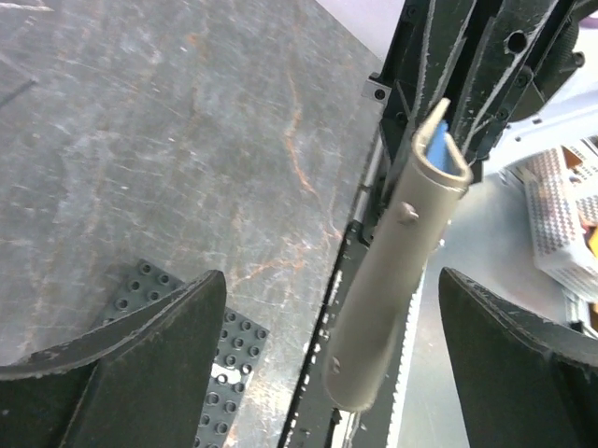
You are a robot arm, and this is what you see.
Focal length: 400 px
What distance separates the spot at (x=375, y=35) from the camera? roughly 69.2 centimeters
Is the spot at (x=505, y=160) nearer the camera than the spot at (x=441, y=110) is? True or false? false
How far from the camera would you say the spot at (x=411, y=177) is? roughly 13.1 centimeters
